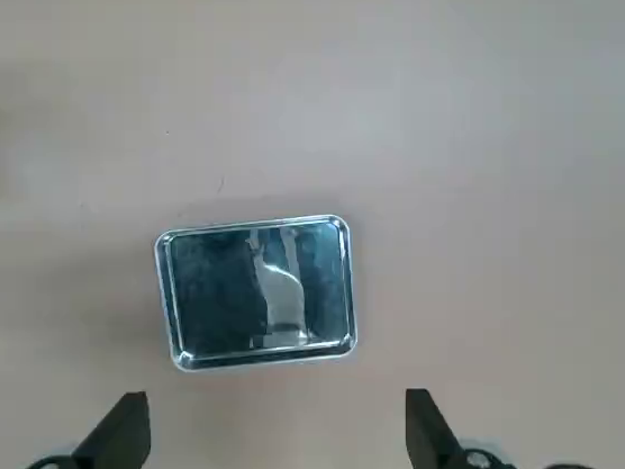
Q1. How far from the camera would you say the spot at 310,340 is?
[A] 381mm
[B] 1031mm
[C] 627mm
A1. [C]

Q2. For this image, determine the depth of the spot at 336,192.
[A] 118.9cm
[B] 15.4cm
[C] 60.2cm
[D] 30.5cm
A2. [C]

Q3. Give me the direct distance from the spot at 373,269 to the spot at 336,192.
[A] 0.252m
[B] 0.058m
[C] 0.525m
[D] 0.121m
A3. [D]

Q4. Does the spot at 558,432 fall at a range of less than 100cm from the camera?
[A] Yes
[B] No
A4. [A]

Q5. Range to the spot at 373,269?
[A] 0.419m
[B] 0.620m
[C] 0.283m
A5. [B]

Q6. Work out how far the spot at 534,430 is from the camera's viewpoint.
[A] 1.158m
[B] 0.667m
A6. [B]

